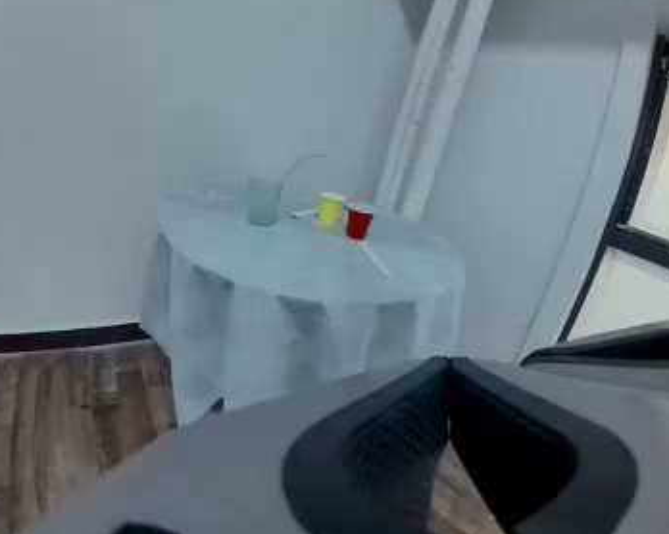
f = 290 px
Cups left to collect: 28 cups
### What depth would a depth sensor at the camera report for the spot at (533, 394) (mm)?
68 millimetres

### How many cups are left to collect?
28 cups

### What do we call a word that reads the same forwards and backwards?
A word that reads the same both ways is called a palindrome.

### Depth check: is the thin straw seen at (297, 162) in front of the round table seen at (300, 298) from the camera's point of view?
Nope

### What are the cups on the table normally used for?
Holding drinks

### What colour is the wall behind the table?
Pale bluish white

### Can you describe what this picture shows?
A round table with a pale cloth stands by a wall with a few cups on it, seen past the dark fingers of a gripper.

